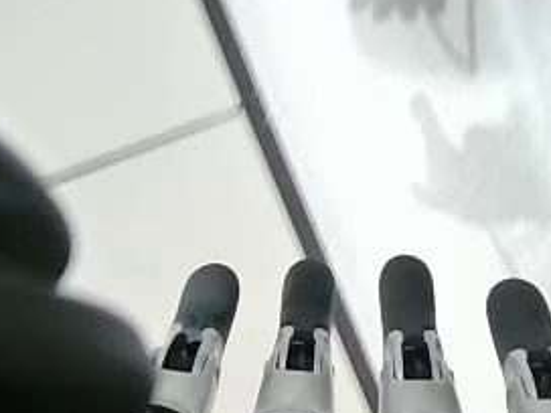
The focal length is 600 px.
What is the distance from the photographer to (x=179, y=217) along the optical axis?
0.417 meters

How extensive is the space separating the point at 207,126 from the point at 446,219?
0.259 meters

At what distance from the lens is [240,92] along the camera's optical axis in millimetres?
536

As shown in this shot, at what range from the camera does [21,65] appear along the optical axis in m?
0.338

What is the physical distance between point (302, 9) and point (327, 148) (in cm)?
13.0

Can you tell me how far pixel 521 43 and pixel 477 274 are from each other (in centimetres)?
21.7

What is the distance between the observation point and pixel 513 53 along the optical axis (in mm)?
528

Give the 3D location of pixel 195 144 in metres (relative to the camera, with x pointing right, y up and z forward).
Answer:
(-0.058, 0.045, 0.459)

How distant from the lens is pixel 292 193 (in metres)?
0.578

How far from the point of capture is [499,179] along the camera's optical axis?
1.842 ft

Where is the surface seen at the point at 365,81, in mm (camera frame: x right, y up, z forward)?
(87, 116, 583)

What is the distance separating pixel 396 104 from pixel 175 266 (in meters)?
0.288

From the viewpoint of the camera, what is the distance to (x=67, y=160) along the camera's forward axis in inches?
13.66

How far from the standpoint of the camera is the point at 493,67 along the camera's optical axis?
1.765 feet

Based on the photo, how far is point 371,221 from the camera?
0.617 meters

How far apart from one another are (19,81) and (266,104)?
0.314 metres

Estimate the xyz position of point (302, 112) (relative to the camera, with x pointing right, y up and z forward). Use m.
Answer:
(0.029, 0.092, 0.611)
